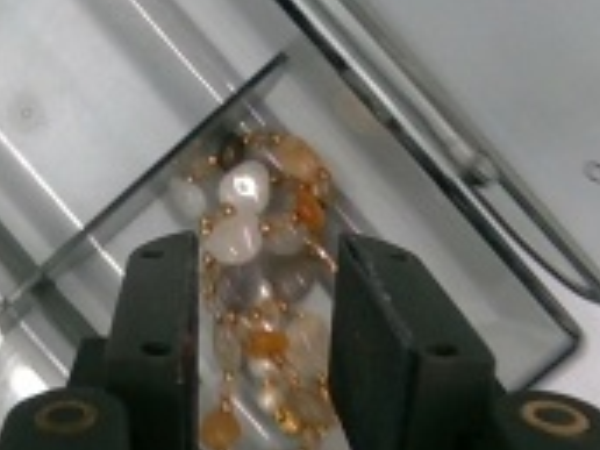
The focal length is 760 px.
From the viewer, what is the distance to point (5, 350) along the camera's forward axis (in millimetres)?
149

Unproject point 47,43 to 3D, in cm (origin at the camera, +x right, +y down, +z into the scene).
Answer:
(-5.0, -3.6, 14.8)

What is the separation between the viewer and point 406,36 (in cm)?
15.5

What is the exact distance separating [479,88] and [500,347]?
5.2 cm

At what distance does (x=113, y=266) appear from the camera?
15.0 cm

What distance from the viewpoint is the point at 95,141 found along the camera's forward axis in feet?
0.491

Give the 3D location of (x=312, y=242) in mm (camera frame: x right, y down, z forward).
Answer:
(2, 3, 145)

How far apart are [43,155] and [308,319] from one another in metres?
0.062

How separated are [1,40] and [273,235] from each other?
6.7 cm

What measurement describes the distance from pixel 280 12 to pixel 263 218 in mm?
42

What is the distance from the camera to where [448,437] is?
0.251 feet

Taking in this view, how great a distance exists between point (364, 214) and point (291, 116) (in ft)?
0.080

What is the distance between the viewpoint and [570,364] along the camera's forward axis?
0.159 metres

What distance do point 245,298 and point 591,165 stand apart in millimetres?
73

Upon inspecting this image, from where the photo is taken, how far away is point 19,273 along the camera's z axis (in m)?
0.148

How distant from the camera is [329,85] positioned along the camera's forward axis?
15.4 cm

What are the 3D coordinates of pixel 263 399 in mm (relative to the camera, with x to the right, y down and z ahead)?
(-8, 35, 148)

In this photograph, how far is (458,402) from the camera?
0.248ft
